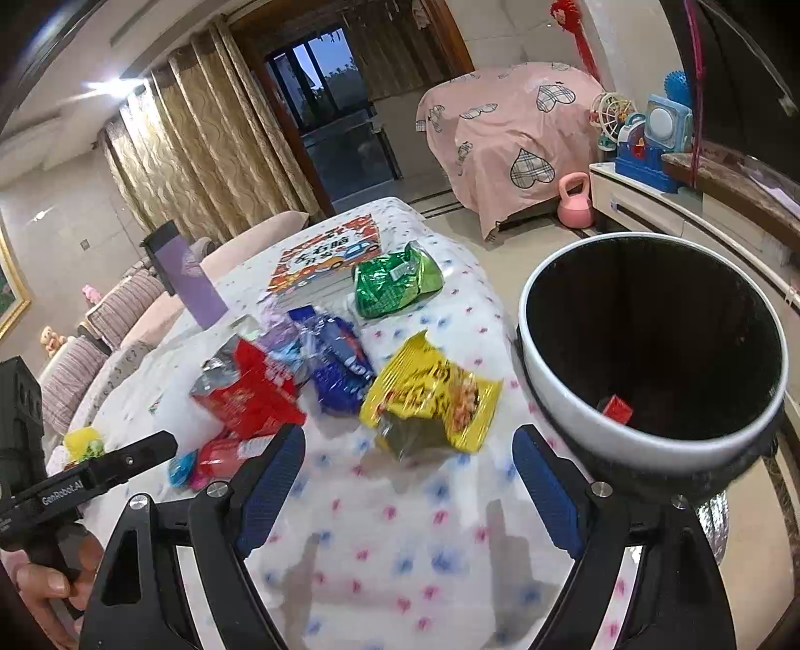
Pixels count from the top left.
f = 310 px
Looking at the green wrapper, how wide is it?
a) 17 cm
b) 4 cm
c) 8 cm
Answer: c) 8 cm
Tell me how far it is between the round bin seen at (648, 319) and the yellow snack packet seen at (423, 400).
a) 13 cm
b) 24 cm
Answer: b) 24 cm
